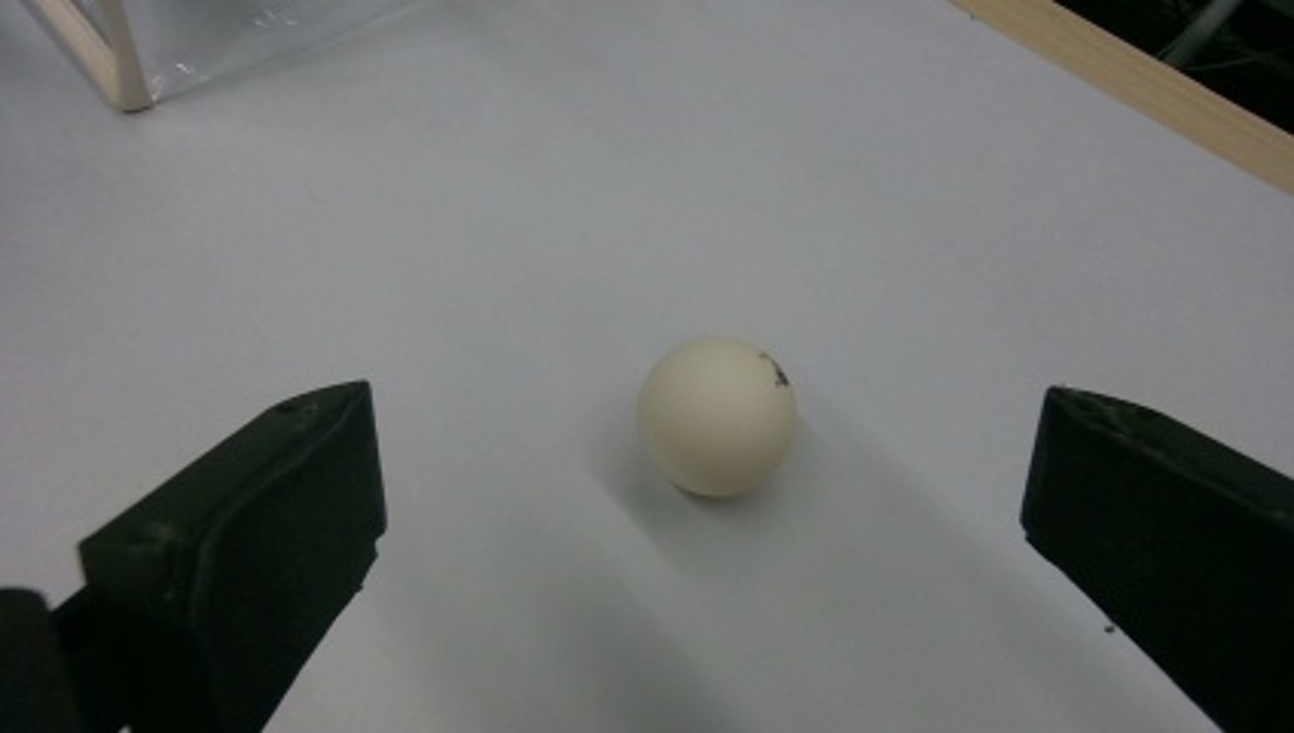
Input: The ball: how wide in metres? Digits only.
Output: 0.038
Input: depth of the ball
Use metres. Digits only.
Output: 0.154
